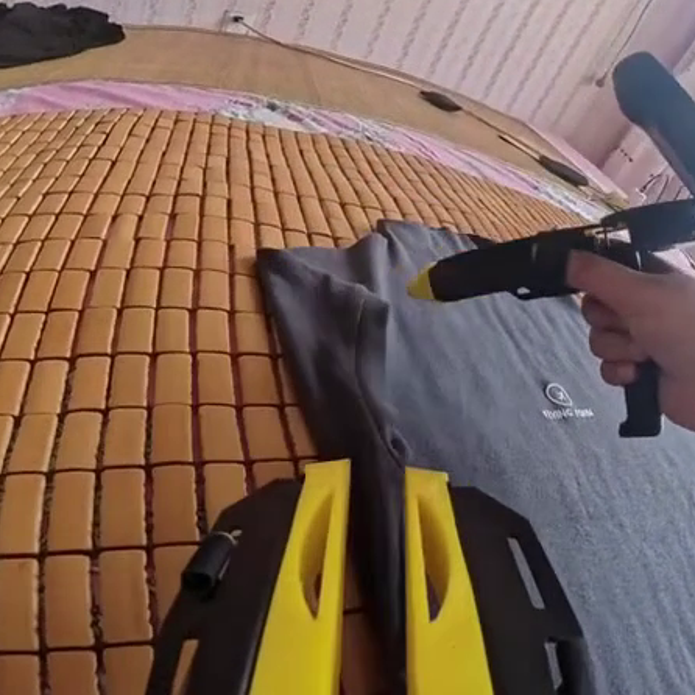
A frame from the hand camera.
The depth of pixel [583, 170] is 56.1 inches.
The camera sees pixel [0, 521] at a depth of 6.1 inches.
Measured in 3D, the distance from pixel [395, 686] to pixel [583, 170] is 67.8 inches.
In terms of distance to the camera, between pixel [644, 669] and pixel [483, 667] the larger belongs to pixel [644, 669].
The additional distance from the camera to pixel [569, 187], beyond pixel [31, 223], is 29.7 inches.
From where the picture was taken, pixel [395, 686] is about 5.9 inches away.
